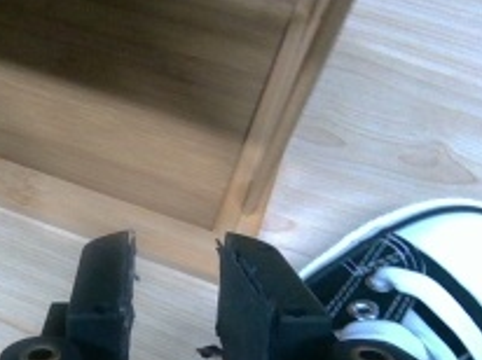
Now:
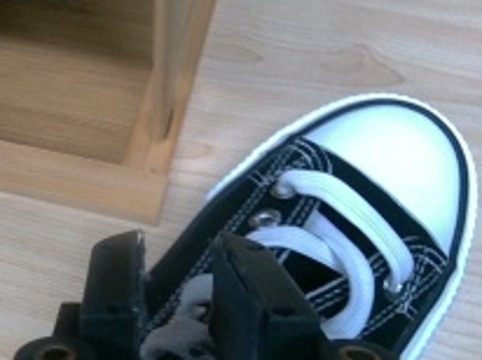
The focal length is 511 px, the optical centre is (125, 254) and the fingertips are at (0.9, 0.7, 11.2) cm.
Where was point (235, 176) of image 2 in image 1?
[327, 259]
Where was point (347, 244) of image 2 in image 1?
[440, 343]
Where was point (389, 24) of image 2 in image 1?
[466, 125]
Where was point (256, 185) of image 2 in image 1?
[350, 273]
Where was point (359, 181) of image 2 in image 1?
[451, 284]
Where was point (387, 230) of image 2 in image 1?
[476, 333]
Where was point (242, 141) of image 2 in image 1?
[325, 221]
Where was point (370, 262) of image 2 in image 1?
out of view
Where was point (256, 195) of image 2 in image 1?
[351, 283]
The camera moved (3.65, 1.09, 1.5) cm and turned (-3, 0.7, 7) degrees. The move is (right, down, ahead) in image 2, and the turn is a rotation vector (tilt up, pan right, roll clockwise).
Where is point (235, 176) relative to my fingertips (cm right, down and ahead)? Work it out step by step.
Match in image 1: (327, 259)
Lens distortion: small
Corrected for the turn = (327, 259) rotated by (3, -0.7, -7) degrees = (318, 208)
Shift in x = 318 − 235 = 83 px
Pixels from centre = 318 − 125 = 193 px
Depth = (focal length × move right − pixels from centre × move ahead) / shift = (511 × 3.65 − 193 × 1.5) / 83 = (1865.15 − 289.5) / 83 = 1575.65 / 83 = 19.0 cm
Right of the camera = (x − centre x) × depth / focal length = (235 − 125) × 19.0 / 511 = 4.1 cm
Down from the camera = (y − centre y) × depth / focal length = (176 − 254) × 19.0 / 511 = -2.9 cm
Offset = (right, down, depth) − fingertips = (4.1, -2.9, 19.0) − (0.9, 0.7, 11.2) = (3.2, -3.6, 7.8) cm
Between the fingers? no
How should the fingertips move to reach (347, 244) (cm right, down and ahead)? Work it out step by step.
Match in image 1: (440, 343)
Lens distortion: small
Corrected for the turn = (440, 343) rotated by (3, -0.7, -7) degrees = (436, 277)
Shift in x = 436 − 347 = 89 px
Pixels from centre = 436 − 125 = 311 px
Depth = (focal length × move right − pixels from centre × move ahead) / shift = (511 × 3.65 − 311 × 1.5) / 89 = (1865.15 − 466.5) / 89 = 1398.65 / 89 = 15.7 cm
Right of the camera = (x − centre x) × depth / focal length = (347 − 125) × 15.7 / 511 = 6.8 cm
Down from the camera = (y − centre y) × depth / focal length = (244 − 254) × 15.7 / 511 = -0.3 cm
Offset = (right, down, depth) − fingertips = (6.8, -0.3, 15.7) − (0.9, 0.7, 11.2) = (5.9, -1.0, 4.5) cm
Between the fingers? no
